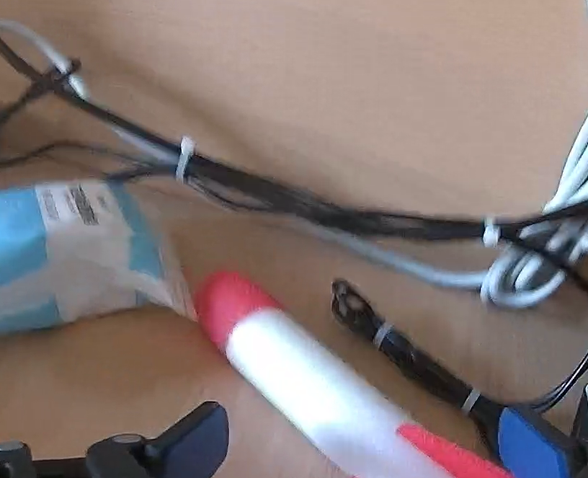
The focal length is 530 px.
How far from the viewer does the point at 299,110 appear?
10.46 inches

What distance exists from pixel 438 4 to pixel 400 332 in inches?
5.89

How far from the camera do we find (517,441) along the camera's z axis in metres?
0.107

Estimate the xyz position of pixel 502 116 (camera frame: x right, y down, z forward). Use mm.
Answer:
(98, -60, 240)

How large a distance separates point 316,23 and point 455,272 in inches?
5.79

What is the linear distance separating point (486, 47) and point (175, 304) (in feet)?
0.585

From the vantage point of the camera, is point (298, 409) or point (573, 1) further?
point (573, 1)

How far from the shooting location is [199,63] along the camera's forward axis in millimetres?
267

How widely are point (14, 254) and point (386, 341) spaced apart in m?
0.158

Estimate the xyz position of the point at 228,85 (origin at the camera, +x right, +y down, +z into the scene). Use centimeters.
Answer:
(-3.5, -7.9, 26.9)

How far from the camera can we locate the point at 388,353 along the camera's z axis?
0.226 m

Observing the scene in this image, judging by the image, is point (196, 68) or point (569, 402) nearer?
point (569, 402)

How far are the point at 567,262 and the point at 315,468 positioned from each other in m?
0.154

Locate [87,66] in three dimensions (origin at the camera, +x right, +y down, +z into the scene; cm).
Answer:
(-11.9, -9.9, 28.2)

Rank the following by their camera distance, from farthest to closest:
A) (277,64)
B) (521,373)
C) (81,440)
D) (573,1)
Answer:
1. (277,64)
2. (521,373)
3. (573,1)
4. (81,440)

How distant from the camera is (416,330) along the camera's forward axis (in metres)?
0.246

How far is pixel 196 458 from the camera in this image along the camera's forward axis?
0.106m

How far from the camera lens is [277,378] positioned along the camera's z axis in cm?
18.4

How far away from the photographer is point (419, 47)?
23.6 centimetres

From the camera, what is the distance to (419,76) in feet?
0.796

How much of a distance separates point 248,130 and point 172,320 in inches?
4.22

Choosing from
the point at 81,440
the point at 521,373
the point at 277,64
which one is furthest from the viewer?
the point at 277,64

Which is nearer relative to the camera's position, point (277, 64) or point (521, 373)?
point (521, 373)
